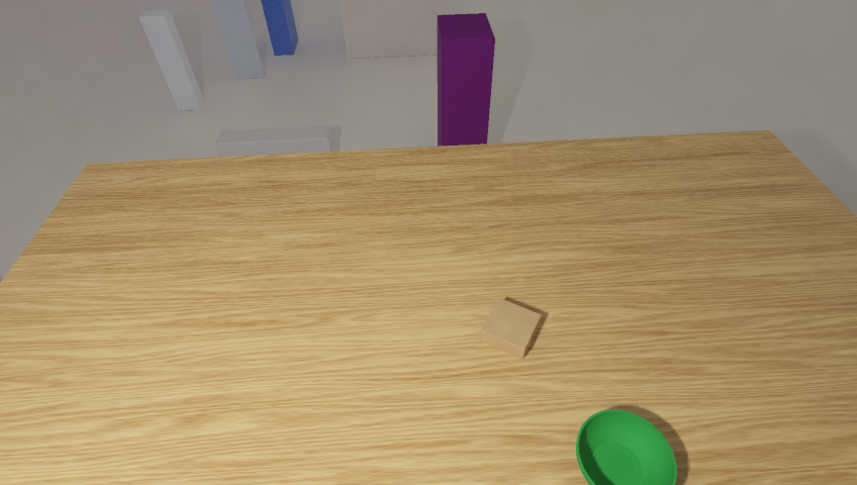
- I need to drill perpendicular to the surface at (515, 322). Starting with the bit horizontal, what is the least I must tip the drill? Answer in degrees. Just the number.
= 90
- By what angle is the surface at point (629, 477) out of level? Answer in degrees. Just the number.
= 0
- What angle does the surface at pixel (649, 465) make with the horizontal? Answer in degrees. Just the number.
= 41
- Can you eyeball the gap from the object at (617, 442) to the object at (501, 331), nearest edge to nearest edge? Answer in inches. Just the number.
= 5
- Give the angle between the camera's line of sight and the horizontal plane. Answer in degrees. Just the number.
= 45
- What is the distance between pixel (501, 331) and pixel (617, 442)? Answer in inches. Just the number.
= 8
